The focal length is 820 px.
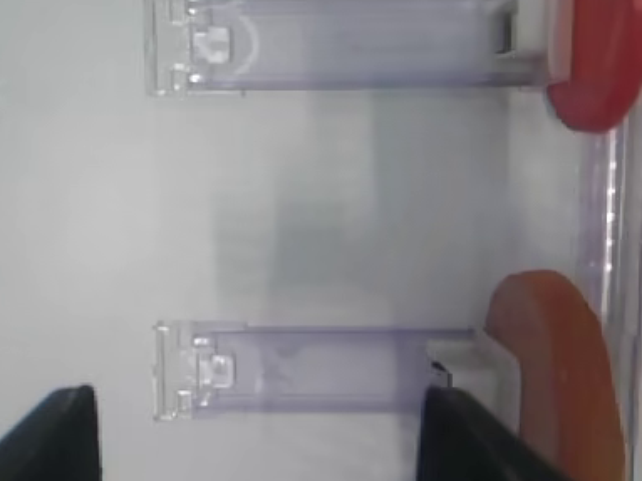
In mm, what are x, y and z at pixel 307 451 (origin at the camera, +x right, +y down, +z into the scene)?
(-6, 85, 332)

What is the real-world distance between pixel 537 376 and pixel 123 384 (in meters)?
0.160

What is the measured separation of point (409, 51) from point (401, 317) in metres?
0.103

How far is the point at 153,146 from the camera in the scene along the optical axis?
0.314m

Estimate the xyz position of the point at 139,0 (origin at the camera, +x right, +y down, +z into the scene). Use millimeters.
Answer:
(-69, -91, 307)

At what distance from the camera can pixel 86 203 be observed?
31.5 centimetres

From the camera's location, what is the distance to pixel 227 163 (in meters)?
0.317

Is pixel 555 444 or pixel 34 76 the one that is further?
pixel 34 76

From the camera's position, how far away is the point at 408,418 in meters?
0.332

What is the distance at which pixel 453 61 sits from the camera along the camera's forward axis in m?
0.317

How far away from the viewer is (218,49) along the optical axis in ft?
1.021

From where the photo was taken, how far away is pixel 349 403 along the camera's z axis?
330mm

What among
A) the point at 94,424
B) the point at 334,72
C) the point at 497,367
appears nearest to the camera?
the point at 94,424

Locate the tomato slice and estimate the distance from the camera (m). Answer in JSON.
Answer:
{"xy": [604, 0], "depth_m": 0.257}

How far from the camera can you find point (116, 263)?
0.319 metres

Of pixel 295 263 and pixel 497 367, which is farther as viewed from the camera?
pixel 295 263

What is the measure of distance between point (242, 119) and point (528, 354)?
13.6cm

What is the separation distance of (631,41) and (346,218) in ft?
0.393
